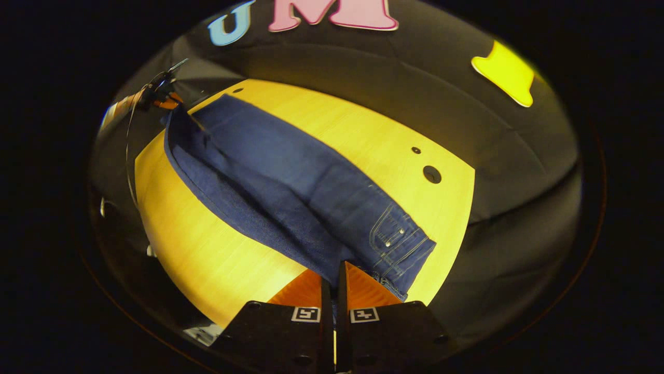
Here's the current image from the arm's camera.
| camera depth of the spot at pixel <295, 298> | 72 mm |
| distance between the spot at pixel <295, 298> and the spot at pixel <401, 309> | 56 mm |
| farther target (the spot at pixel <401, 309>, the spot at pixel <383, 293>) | the spot at pixel <383, 293> |
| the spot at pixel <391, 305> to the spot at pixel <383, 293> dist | 19 mm |
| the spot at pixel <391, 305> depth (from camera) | 59 mm |
